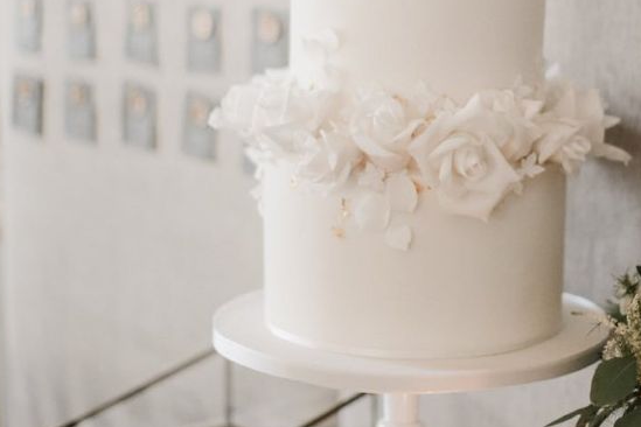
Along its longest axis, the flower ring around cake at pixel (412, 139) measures 0.32m.
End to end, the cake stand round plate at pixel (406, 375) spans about 0.30m.
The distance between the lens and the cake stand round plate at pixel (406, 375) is 1.66m.
